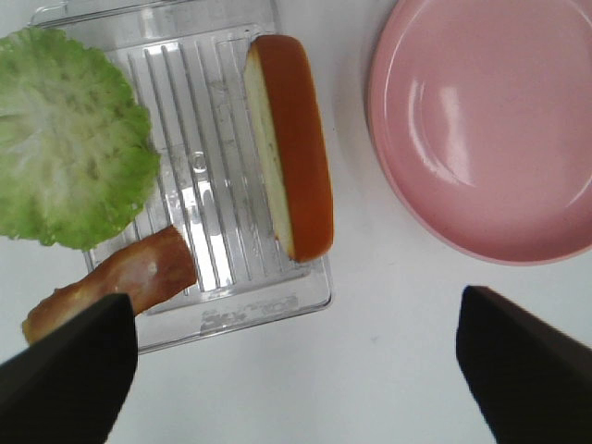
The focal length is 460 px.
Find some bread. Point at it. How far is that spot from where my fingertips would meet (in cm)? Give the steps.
Where the fingertips would meet: pixel (293, 321), depth ≈ 12.1 cm
Bread: pixel (291, 157), depth ≈ 17.2 cm
Ahead = object depth − fingertip depth = 17.2 − 12.1 = 5.1 cm
Right of the fingertips ≈ -0.1 cm
Down from the fingertips ≈ -4.8 cm
Distance = √(ahead² + right² + down²) = √(5.1² + (-0.1)² + (-4.8)²) = 7.0 cm
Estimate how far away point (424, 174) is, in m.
0.31
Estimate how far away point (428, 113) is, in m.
0.31
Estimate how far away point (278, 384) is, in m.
0.32
